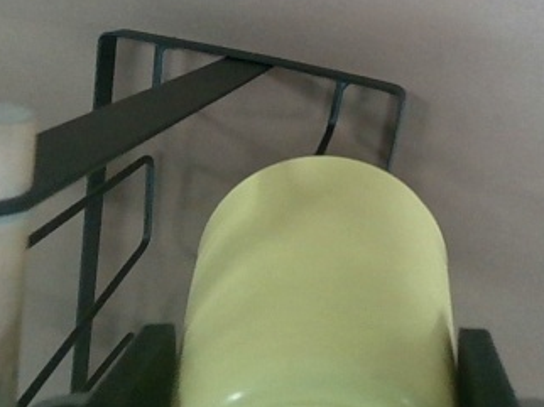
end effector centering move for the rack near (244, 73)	left by 34mm / up by 67mm
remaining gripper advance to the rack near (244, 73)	96mm
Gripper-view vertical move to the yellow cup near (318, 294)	up
